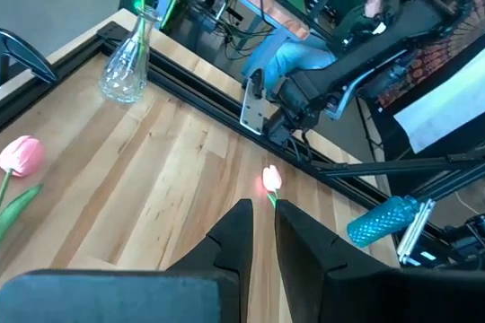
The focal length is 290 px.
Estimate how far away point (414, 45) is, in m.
0.472
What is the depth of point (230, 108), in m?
0.608
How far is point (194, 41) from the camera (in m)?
2.337
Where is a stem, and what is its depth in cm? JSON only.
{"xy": [9, 173], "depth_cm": 30.1}
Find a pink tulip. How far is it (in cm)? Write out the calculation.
Position in the image: (21, 157)
Opposite edges: (7, 172), (38, 141)
Size in the image = sqrt((38 - 7)^2 + (172 - 141)^2) = 44 px
Real size ≈ 4.5 cm
Distance from the camera = focal length * real size / size in the image = 290 * 4.5 / 44 = 29.7 cm
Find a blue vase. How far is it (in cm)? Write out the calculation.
Position in the image: (386, 219)
Opposite edges: (376, 207), (392, 232)
Size in the image = sqrt((392 - 376)^2 + (232 - 207)^2) = 30 px
Real size ≈ 5.4 cm
Distance from the camera = focal length * real size / size in the image = 290 * 5.4 / 30 = 52.2 cm
